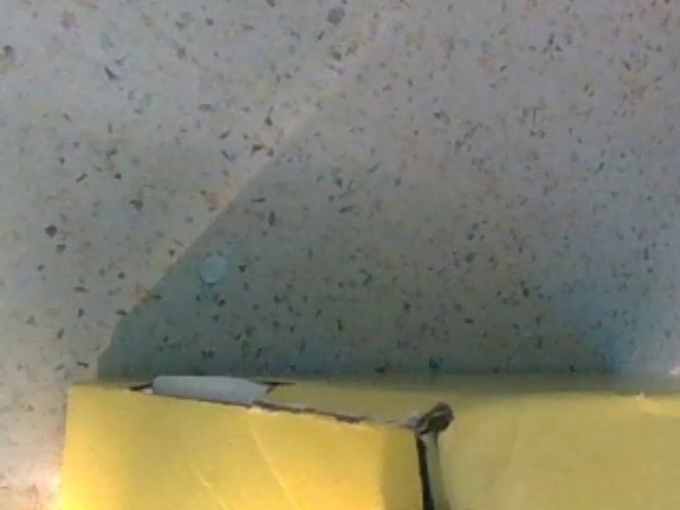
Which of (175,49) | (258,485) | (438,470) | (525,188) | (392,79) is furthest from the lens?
(525,188)

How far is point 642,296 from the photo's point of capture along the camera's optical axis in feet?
0.992

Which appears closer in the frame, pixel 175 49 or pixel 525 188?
pixel 175 49

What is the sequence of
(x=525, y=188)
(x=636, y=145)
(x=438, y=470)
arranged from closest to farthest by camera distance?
(x=438, y=470)
(x=525, y=188)
(x=636, y=145)

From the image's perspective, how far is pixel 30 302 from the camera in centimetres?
19.4

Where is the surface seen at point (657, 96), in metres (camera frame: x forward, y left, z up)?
(0.279, -0.111, 0.055)

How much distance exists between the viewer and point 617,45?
10.39 inches

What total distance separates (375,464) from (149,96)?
0.395 ft

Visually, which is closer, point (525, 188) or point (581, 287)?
point (525, 188)

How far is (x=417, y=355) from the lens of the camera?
10.02 inches

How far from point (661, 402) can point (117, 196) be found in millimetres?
129

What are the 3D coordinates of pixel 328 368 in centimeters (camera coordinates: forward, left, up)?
(23.9, 0.3, -3.3)

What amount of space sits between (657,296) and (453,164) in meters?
0.117

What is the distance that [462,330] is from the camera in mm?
262

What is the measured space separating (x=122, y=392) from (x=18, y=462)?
0.049m

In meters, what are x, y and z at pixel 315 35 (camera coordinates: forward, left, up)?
(0.211, 0.006, 0.056)

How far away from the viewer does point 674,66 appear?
0.280m

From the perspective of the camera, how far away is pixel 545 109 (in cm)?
25.5

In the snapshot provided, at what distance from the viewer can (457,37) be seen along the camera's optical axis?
232mm

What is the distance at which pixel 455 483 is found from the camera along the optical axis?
0.336 ft

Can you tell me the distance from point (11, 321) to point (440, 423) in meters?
0.125

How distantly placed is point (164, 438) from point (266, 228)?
0.077m

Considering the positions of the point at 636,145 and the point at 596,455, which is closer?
the point at 596,455
